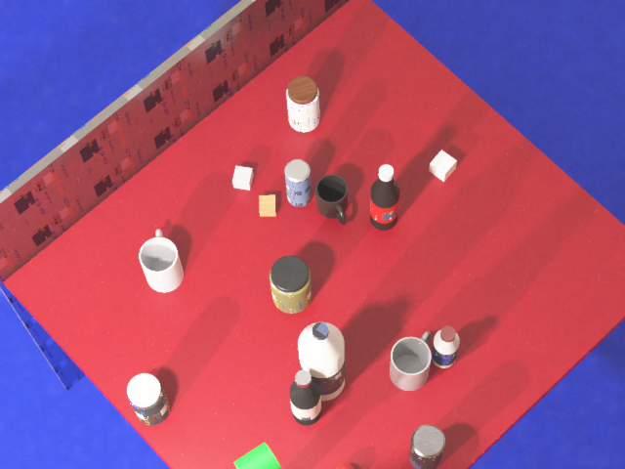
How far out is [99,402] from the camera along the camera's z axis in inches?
143.73

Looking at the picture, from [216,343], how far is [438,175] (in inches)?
23.82

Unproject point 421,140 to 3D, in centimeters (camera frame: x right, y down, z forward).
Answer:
(24.0, -20.8, 305.7)

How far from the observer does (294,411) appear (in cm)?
275.2

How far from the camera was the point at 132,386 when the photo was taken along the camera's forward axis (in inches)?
106.46

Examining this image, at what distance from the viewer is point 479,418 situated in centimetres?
280.6

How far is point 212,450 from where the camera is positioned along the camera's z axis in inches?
109.99

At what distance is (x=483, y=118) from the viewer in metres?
3.074

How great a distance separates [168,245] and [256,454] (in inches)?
31.14

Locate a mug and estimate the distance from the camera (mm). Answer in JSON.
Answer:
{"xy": [332, 197], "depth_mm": 3003}

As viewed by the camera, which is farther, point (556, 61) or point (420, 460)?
point (556, 61)

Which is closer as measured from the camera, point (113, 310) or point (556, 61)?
point (113, 310)

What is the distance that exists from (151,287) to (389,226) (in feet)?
1.709

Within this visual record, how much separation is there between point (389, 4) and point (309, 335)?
1.762 meters

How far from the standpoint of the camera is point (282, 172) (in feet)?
9.957

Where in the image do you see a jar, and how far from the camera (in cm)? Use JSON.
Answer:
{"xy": [147, 399], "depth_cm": 269.3}

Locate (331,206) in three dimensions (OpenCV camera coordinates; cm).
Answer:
(4.0, -5.9, 293.1)

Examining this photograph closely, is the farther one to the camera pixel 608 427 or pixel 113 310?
pixel 608 427

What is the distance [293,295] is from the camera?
2.803 m
